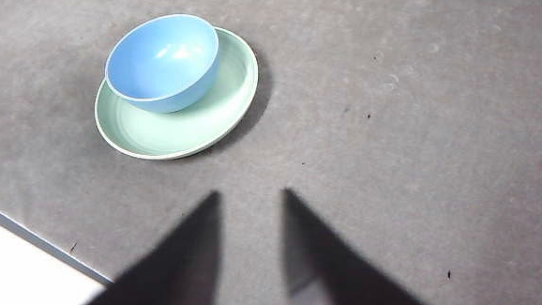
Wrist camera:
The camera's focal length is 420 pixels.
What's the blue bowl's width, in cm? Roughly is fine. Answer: 13
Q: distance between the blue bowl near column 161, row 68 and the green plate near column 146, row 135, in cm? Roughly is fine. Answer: 9
